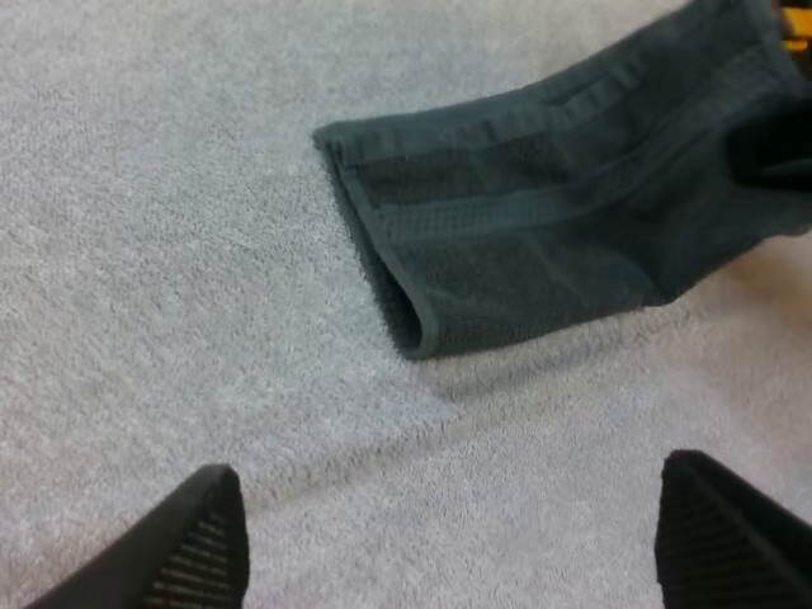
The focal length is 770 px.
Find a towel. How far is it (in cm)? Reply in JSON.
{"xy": [571, 199], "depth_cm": 43.7}
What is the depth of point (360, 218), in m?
0.39
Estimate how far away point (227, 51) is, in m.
0.40
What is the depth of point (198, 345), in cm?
33.1
